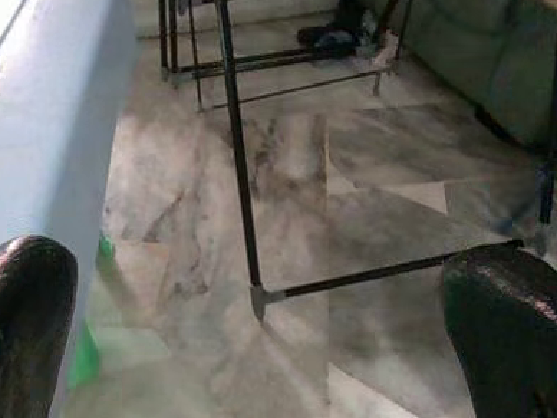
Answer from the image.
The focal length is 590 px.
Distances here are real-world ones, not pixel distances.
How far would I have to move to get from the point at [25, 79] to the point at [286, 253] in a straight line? 36.8 inches
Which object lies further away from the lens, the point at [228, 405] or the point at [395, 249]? the point at [395, 249]
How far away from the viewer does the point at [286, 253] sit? 44.6 inches
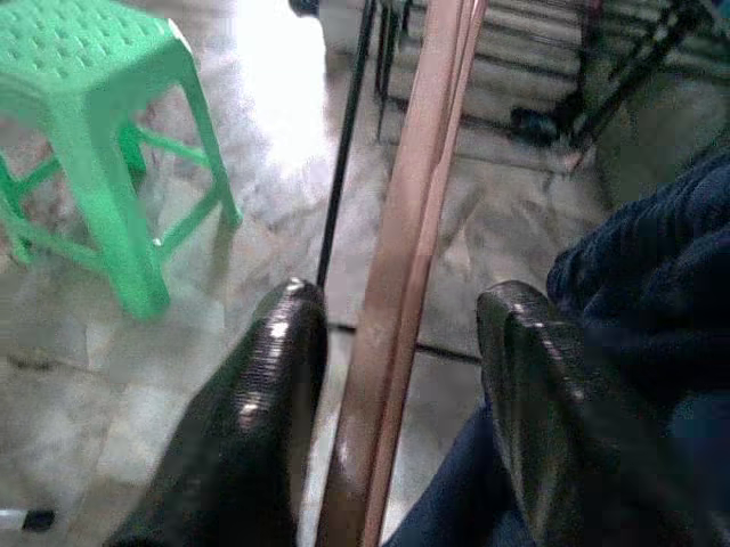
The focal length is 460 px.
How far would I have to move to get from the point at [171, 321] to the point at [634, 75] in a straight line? 43.0 inches
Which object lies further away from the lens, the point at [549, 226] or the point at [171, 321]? the point at [549, 226]
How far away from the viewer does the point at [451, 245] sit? 42.1 inches
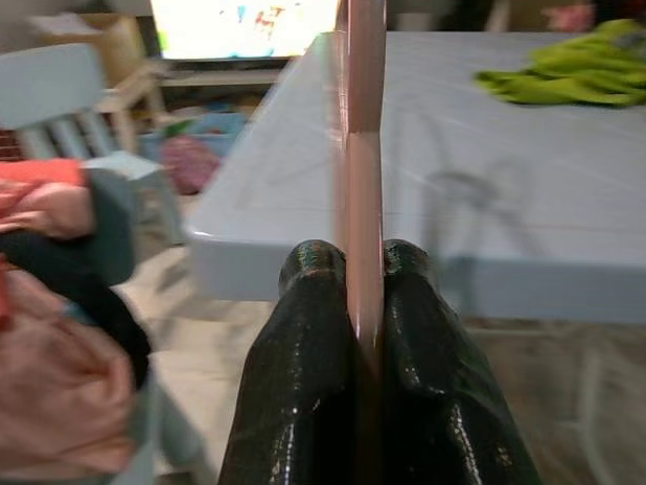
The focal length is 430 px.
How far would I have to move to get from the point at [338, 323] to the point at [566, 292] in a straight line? 6.9 inches
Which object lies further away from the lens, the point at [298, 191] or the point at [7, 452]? the point at [7, 452]
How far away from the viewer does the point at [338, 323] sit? 2.6 inches
